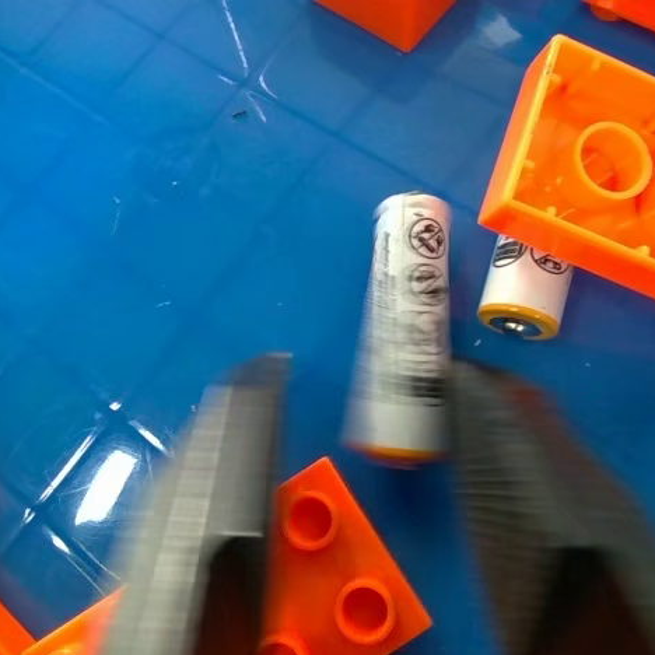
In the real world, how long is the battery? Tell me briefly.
It's about 5.3cm long.
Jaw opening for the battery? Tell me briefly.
About 1.6cm, judging by the image.
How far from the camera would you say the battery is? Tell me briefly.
Its depth is about 10.3cm.
